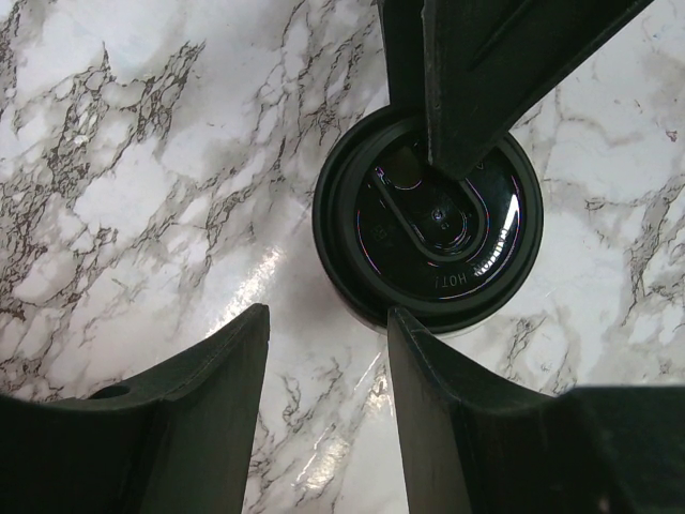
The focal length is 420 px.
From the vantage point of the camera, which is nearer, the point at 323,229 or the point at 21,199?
the point at 323,229

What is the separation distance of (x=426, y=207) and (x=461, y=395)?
93 mm

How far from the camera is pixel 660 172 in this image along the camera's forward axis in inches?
10.60

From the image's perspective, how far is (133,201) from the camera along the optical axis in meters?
0.25

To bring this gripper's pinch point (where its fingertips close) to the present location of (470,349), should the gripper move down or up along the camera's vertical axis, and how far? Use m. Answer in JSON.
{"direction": "down", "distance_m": 0.036}

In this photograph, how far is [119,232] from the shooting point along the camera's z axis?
0.813ft

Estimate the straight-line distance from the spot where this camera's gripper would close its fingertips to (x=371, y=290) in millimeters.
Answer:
18

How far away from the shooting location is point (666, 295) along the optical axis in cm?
27.1

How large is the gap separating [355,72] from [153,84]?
0.398 ft

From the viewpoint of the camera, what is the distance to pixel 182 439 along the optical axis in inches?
2.76

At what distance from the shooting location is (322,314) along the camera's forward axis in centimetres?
25.7

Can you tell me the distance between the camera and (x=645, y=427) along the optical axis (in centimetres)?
3.2

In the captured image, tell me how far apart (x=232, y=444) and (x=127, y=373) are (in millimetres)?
183

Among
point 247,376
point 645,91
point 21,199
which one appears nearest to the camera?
point 247,376

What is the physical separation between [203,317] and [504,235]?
17.9cm

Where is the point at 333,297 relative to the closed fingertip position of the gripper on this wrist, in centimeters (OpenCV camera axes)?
(-0.1, 0.3, 10.8)

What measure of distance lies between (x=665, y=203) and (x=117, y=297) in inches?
13.78

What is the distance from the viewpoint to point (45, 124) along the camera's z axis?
24.4 cm

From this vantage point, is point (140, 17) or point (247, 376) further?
point (140, 17)

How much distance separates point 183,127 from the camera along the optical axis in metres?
0.25

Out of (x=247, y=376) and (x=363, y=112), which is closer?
(x=247, y=376)

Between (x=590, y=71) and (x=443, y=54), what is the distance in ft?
0.69

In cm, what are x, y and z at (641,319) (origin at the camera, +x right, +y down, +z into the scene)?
(19.3, 3.8, 27.0)

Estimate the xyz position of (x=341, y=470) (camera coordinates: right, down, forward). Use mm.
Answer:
(-2, 130, 260)

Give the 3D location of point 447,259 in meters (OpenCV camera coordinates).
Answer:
(0.037, -0.001, 0.151)

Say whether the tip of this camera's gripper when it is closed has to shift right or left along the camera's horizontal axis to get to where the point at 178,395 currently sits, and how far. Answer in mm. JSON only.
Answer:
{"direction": "left", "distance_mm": 23}

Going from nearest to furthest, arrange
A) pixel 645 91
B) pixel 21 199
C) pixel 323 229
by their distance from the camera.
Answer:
pixel 323 229 → pixel 21 199 → pixel 645 91
